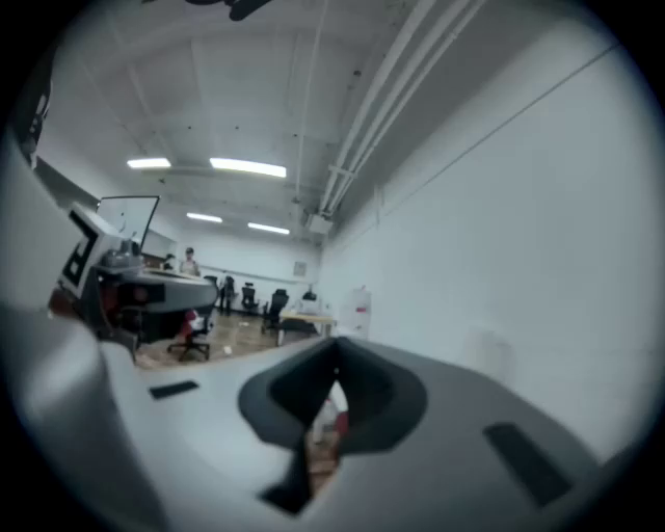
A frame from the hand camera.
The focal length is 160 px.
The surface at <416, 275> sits 1.09 meters from the camera.
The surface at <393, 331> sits 1.20 meters from the camera.
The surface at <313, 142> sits 2.26 meters from the camera.
